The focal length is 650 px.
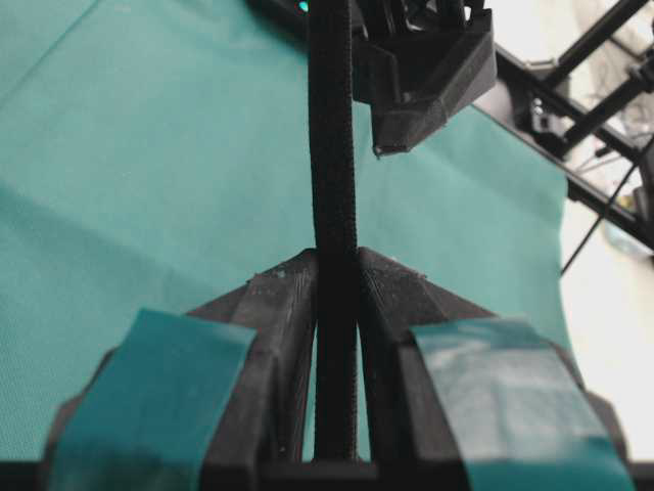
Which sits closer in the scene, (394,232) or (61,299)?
(61,299)

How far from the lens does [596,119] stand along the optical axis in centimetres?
80.1

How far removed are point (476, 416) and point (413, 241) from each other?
1.352 feet

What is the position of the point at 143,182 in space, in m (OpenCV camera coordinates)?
(-0.099, -0.033, 0.372)

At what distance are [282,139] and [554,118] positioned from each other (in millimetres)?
478

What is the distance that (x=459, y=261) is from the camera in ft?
1.637

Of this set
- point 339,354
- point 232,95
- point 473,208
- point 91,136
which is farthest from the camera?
point 473,208

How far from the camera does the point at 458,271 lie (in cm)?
49.1

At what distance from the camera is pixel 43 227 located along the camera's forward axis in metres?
0.321

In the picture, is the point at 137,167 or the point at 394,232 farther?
the point at 394,232

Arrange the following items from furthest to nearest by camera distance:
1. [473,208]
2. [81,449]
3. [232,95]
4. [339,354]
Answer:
1. [473,208]
2. [232,95]
3. [339,354]
4. [81,449]

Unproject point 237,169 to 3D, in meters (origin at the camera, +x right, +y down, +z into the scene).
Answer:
(-0.051, -0.046, 0.420)

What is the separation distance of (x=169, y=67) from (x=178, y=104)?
0.034m

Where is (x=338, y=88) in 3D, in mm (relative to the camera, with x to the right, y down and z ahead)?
(5, -34, 147)

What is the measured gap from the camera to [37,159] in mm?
341

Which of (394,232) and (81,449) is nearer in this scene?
(81,449)

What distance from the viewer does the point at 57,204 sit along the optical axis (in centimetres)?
33.3

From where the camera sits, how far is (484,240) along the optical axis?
536mm

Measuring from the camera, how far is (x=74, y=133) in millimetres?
364

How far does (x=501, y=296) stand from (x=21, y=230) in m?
0.348

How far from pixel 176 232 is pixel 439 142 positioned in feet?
0.983

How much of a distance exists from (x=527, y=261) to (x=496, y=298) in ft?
0.251

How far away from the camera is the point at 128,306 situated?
0.323 m
